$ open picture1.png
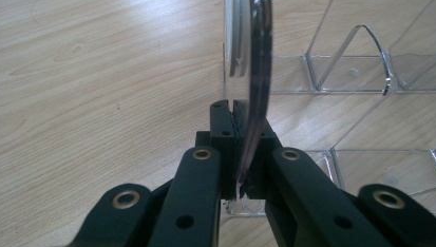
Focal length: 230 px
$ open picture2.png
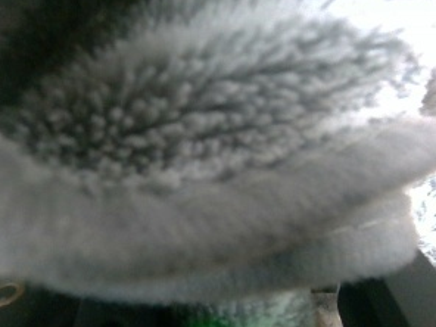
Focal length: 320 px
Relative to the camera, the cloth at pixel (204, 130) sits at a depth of six centimetres.
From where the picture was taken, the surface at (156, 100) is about six centimetres away.
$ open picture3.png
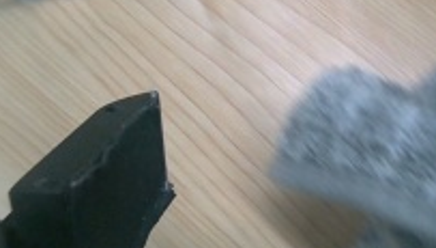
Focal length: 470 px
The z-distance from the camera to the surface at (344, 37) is nineteen centimetres.
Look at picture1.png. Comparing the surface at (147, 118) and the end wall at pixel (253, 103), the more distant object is the surface at (147, 118).
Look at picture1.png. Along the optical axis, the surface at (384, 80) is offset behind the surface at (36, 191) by five centimetres.
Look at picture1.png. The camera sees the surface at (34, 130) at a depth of nineteen centimetres.
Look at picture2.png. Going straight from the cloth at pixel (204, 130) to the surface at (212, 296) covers three centimetres.
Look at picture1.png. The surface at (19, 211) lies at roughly sixteen centimetres from the camera.
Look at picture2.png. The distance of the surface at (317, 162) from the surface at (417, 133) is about two centimetres.
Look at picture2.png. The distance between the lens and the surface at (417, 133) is six centimetres.
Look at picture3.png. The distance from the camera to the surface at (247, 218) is seventeen centimetres.
